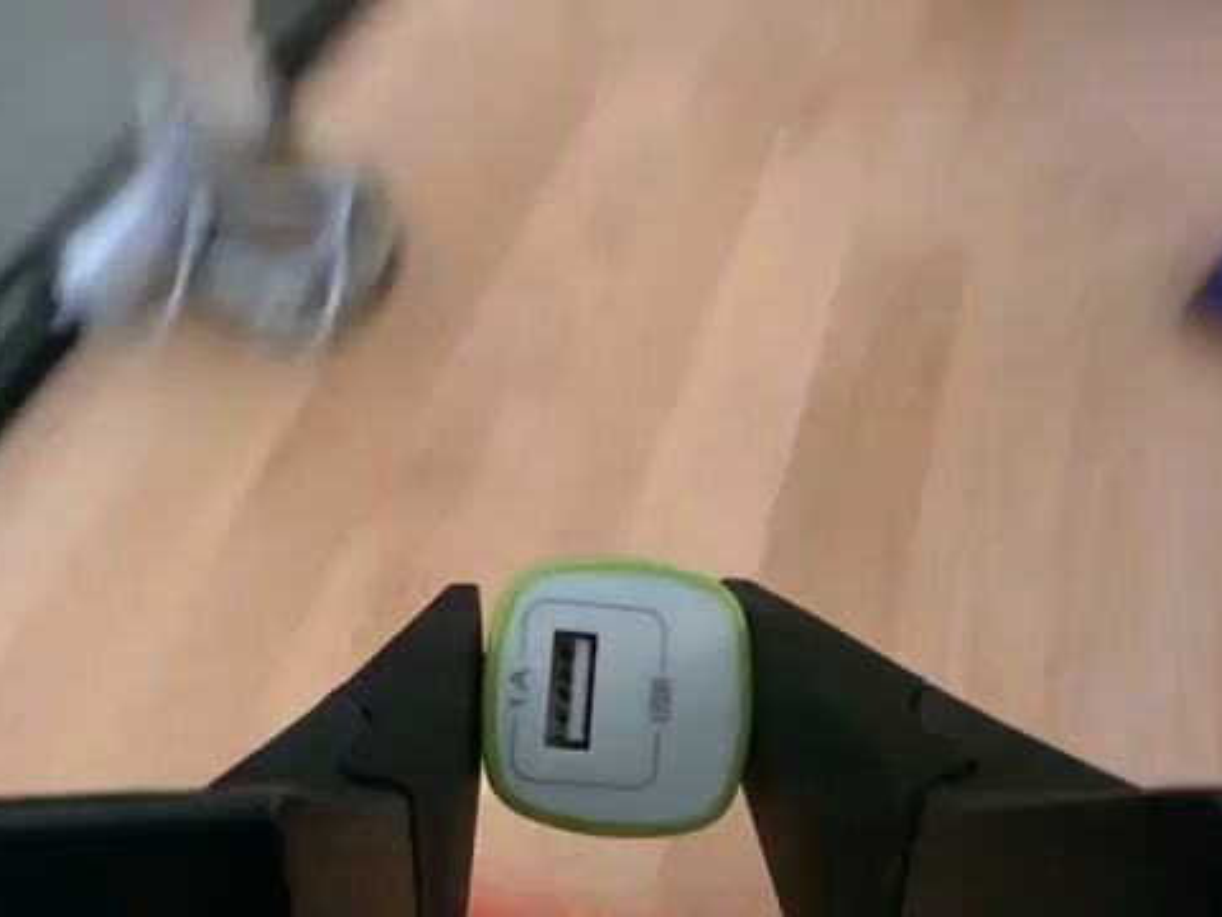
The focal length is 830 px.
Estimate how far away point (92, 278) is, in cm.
33.6
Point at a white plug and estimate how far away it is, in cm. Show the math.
Pixel: (619, 653)
Edges: (617, 561), (617, 834)
Span in pixels = 834 - 561 = 273 px
Real span ≈ 2.8 cm
Depth = focal length * real span / span in pixels = 830 * 2.8 / 273 = 8.5 cm
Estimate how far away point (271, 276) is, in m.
0.343
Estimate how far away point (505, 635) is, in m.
0.089
